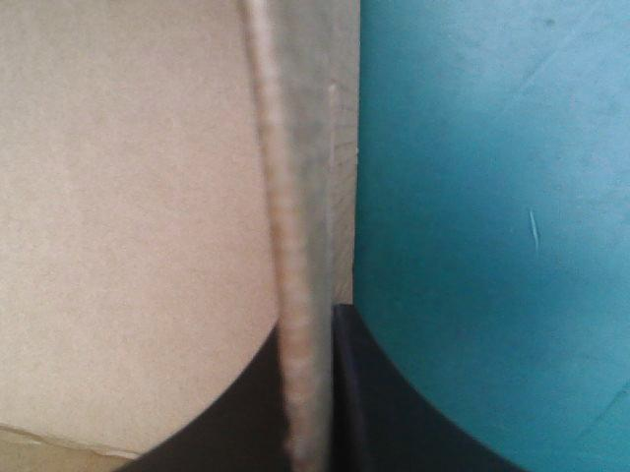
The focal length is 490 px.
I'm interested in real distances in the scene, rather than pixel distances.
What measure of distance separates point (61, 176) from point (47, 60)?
0.04 metres

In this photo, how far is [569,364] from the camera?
15.1 cm

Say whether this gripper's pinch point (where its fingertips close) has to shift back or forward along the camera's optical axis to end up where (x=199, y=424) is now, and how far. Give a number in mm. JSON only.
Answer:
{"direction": "back", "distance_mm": 52}

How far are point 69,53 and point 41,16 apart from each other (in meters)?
0.01

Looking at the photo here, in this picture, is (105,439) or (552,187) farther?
(105,439)

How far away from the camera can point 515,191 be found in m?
0.15

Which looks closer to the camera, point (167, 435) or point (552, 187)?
point (552, 187)

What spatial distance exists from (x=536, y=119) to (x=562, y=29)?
0.97 inches

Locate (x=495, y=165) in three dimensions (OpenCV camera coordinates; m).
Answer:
(0.055, -0.014, 0.147)

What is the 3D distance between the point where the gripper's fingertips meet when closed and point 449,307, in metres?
0.06

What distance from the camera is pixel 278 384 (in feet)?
0.27

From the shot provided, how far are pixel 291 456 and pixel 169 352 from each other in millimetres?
139

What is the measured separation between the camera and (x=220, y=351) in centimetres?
18.3

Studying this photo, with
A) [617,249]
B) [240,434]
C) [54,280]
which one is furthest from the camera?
[54,280]

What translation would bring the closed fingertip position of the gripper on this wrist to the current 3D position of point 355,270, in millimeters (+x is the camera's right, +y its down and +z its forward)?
(13, -12, 46)

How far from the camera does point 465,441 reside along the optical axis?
0.221ft

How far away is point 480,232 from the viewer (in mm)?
152

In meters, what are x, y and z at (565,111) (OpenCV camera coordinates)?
(0.071, -0.029, 0.138)

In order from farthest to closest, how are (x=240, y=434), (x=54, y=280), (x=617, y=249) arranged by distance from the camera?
(x=54, y=280) → (x=617, y=249) → (x=240, y=434)

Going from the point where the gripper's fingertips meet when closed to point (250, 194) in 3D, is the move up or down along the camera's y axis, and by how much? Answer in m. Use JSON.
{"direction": "up", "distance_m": 0.039}

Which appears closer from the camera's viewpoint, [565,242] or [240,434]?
[240,434]

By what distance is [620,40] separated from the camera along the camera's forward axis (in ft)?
0.43

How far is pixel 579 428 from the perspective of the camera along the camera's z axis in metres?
0.15

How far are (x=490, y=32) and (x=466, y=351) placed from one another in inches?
3.92

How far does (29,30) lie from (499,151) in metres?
0.16

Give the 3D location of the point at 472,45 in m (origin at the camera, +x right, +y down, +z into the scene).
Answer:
(0.047, -0.049, 0.144)

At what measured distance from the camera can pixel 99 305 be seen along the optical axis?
19.2 centimetres
